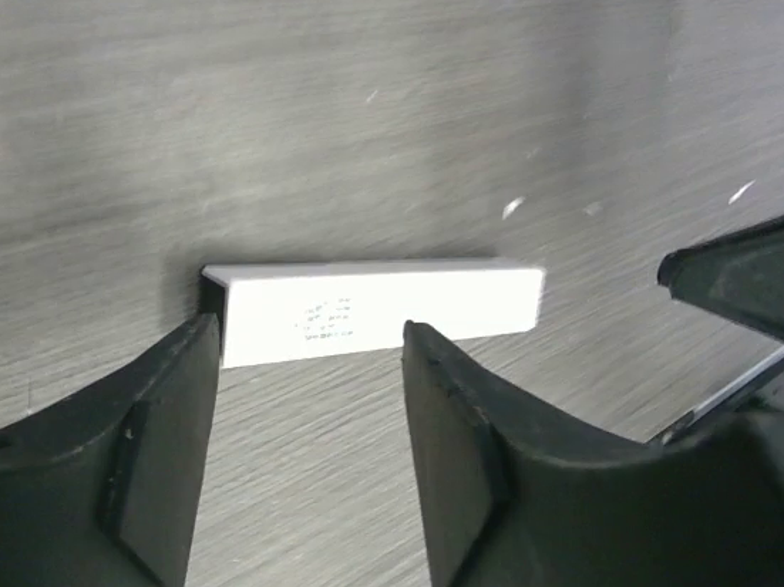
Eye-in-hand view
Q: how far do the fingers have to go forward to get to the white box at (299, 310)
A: About 0.036 m
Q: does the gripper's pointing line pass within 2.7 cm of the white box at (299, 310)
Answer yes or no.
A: No
